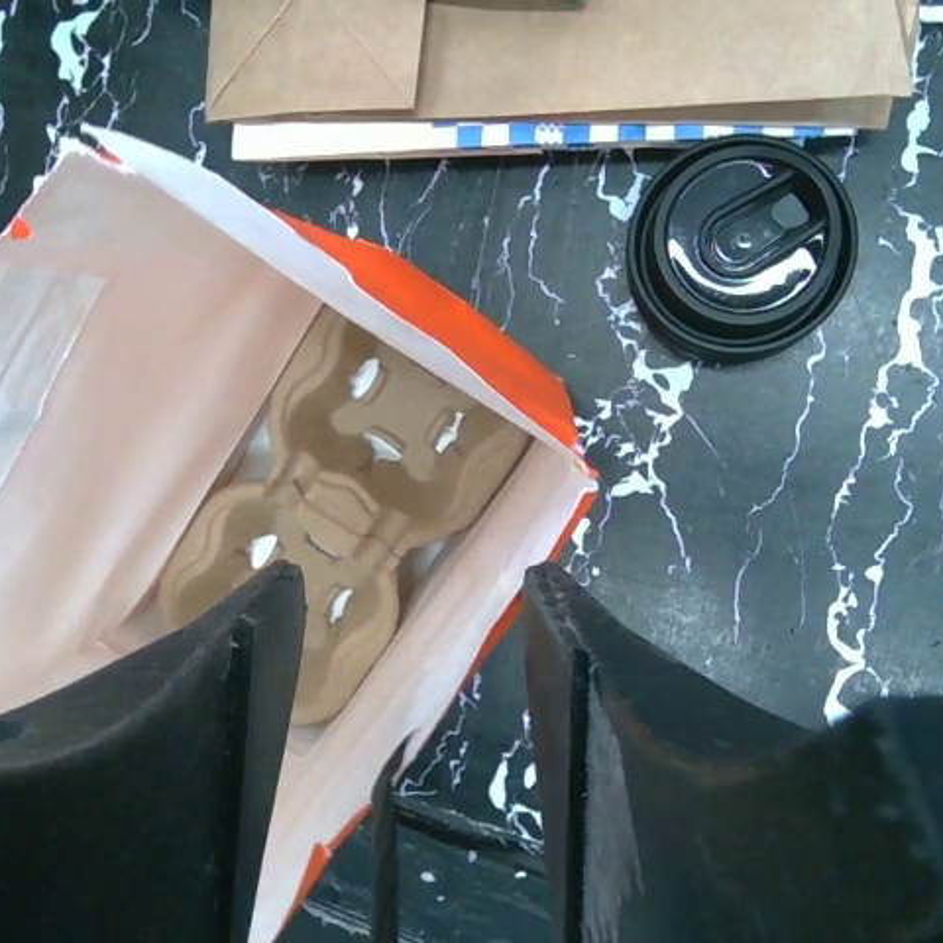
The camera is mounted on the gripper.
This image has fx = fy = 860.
- Determine if the end effector, advanced 10 cm along its pointing direction, would still be short of the black lid seen at 741,230.
(A) No
(B) Yes
- B
- Which way, and how far, should the hand shift sideways to be centered on the black lid seen at 741,230?
(A) 12 cm right
(B) 12 cm left
- A
